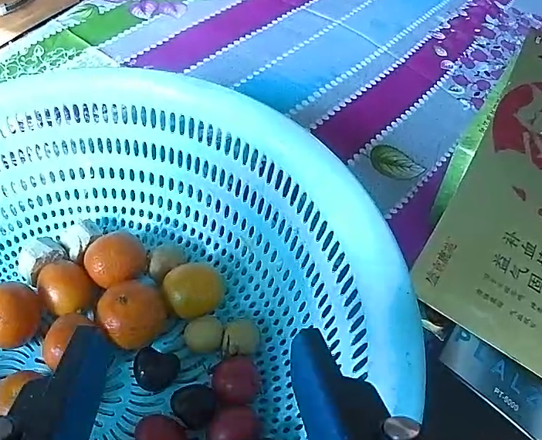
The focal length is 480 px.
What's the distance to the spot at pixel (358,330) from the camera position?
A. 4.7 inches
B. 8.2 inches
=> B
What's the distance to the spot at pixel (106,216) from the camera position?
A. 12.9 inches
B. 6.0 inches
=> A
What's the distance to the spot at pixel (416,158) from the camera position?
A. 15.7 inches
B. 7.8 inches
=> A
